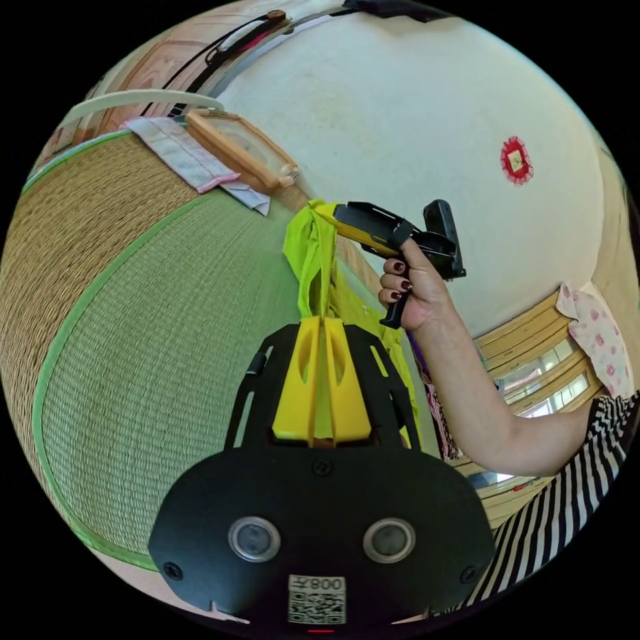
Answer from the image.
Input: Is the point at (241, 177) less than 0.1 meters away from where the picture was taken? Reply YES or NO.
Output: NO
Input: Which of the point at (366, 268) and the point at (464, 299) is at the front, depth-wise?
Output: the point at (366, 268)
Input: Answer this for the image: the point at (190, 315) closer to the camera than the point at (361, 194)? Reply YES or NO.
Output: YES
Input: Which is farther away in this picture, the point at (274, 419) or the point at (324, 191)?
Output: the point at (324, 191)
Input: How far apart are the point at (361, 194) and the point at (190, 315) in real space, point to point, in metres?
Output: 0.783 meters
